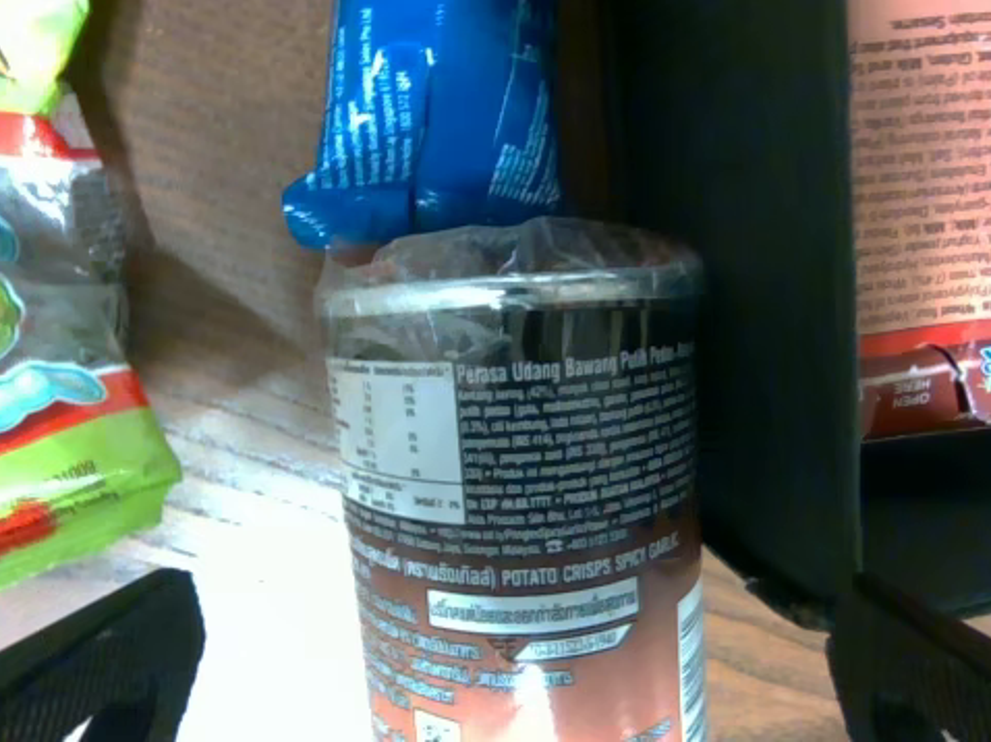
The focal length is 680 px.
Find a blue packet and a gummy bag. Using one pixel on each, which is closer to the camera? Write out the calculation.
Blue packet: pixel (436, 160), depth ≈ 12.9 cm
Gummy bag: pixel (9, 463), depth ≈ 10.3 cm
Comparison: 10.3 < 12.9
Closer to the camera: gummy bag
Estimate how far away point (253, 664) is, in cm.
16.0
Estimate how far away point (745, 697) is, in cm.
18.4
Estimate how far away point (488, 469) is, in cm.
9.6
